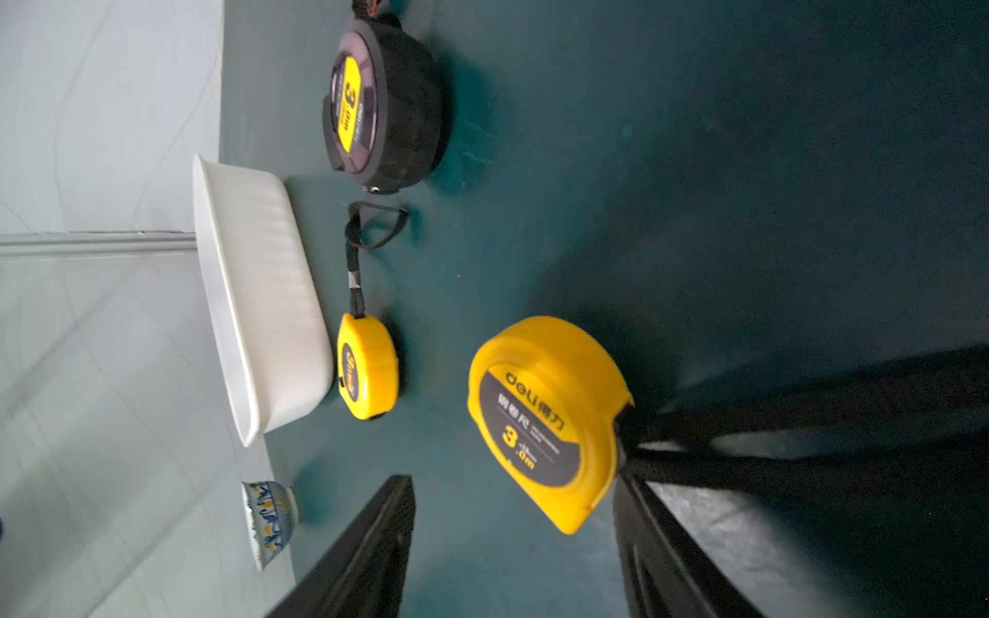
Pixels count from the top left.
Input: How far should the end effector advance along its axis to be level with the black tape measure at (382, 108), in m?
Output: Roughly 0.090 m
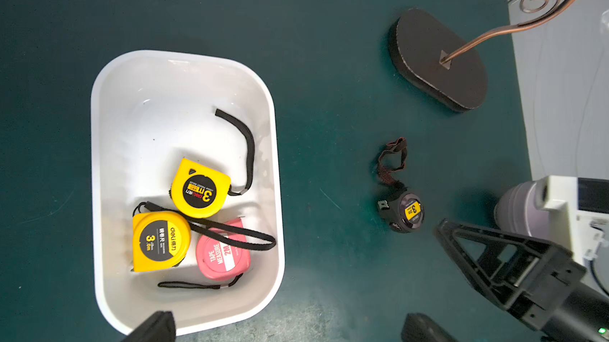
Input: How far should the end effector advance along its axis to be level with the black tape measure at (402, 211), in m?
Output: Roughly 0.231 m
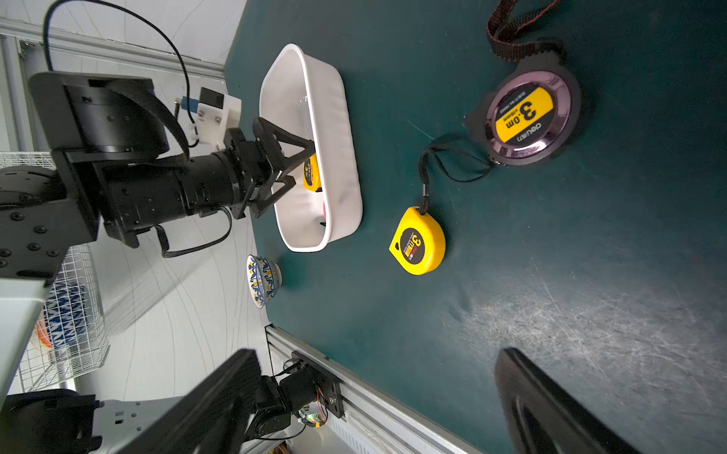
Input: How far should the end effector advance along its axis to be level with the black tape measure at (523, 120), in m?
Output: Roughly 0.112 m
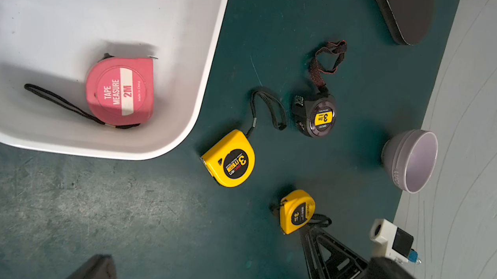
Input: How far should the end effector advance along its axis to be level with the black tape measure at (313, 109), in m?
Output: Roughly 0.266 m
